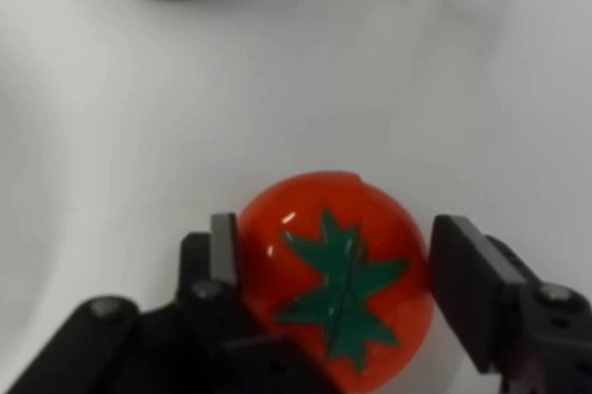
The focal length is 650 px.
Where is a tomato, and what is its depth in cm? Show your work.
Location: (330, 239)
Opposite edges: (253, 200), (423, 339)
Apparent span = √((423 − 253)² + (339 − 200)²) = 220 px
Actual span ≈ 5.8 cm
Distance = focal length × actual span ÷ apparent span = 650 × 5.8 ÷ 220 = 17.1 cm
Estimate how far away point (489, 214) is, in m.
0.204
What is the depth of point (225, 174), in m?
0.210
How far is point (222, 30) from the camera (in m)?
0.213
